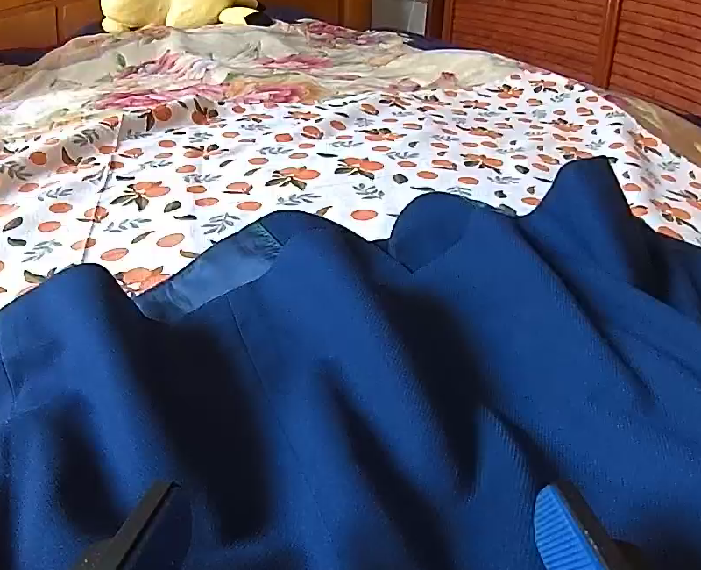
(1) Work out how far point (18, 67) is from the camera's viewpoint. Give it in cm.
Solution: 109.7 centimetres.
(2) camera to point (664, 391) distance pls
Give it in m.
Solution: 0.183 metres.
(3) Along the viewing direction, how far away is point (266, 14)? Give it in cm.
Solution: 140.5 centimetres.
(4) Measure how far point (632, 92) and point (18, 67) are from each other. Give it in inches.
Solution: 55.0 inches.
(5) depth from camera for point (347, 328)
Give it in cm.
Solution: 21.2 centimetres.
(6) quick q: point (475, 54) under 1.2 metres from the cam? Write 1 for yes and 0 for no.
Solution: 1
